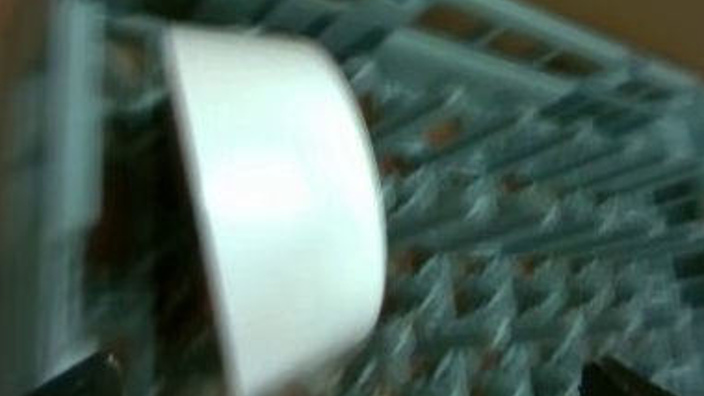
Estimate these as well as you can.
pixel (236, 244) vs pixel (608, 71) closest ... pixel (236, 244)
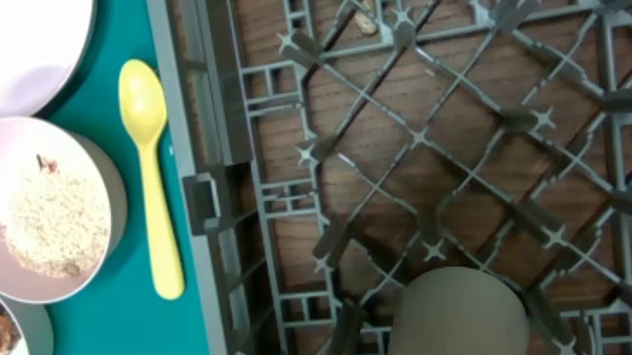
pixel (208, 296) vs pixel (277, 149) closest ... pixel (208, 296)
